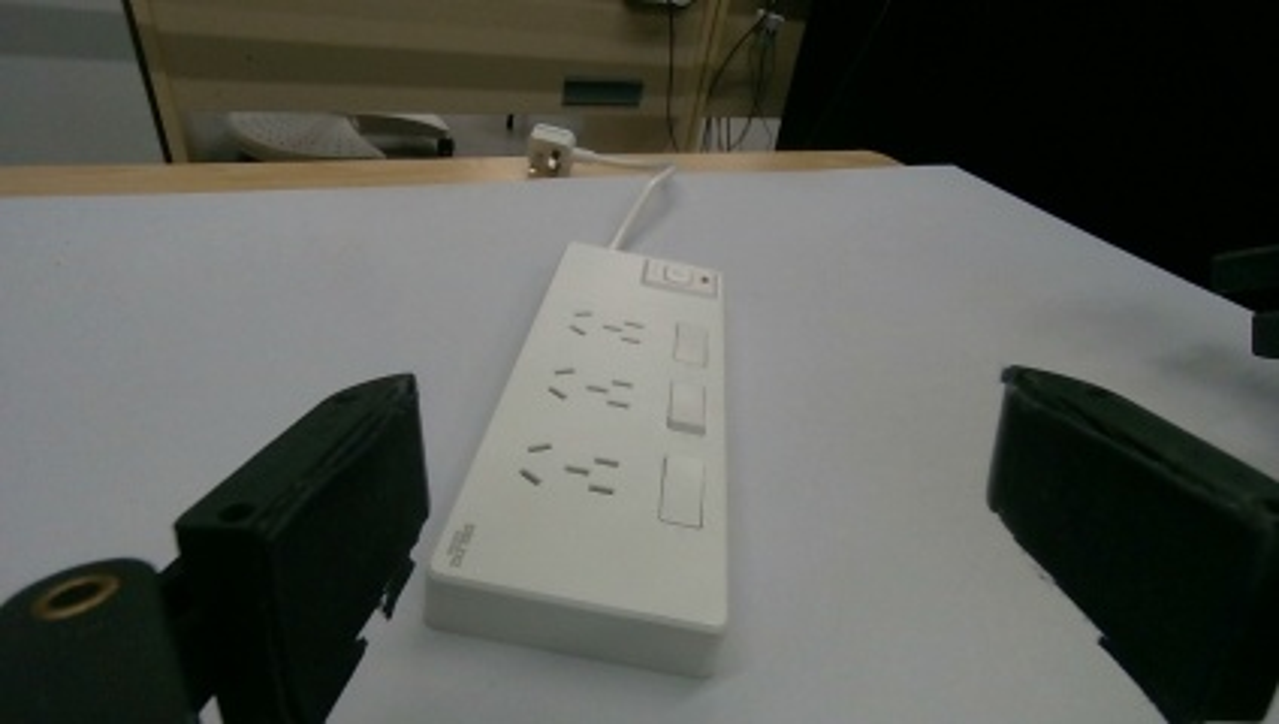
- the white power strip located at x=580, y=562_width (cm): 8.3
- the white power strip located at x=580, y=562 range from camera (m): 0.188
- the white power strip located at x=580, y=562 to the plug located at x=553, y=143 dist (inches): 15.9
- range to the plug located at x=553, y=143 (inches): 20.3
